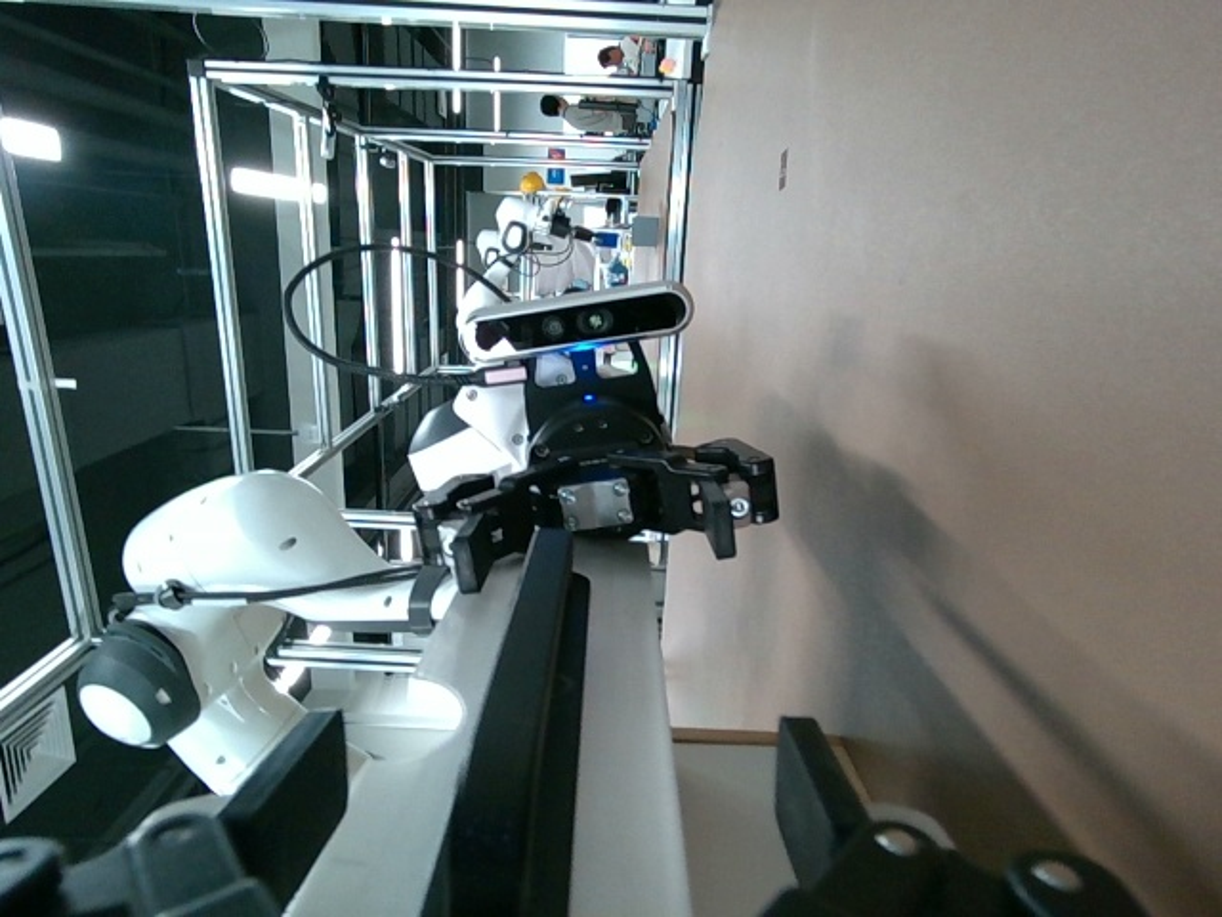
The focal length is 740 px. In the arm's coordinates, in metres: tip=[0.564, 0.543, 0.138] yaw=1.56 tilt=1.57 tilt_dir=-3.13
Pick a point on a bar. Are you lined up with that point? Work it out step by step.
Bar: at (524, 746)
Going straight down, the gripper lands at: (567, 730)
Error right in the image ≈ 0.000 m
Error up in the image ≈ -0.007 m
Image right, in the arm's axes = (cos(yaw), sin(yaw)) = (cos(1.56), sin(1.56)) = (0.011, 1.000)
Image up, in the arm's axes = (-sin(yaw), cos(yaw)) = (-1.000, 0.011)
Move = error right * image right + error up * image up = 0.000 * (0.011, 1.000) + (-0.007) * (-1.000, 0.011) = (0.007, 0.000) m
Goal = tip + move = (0.564, 0.543) + (0.007, 0.000) = (0.571, 0.543) m
Length of the move = sqrt(0.007^2 + 0.000^2) = 0.007 m
Lined up (within 0.02 m)? 0.007 < 0.02, so yes
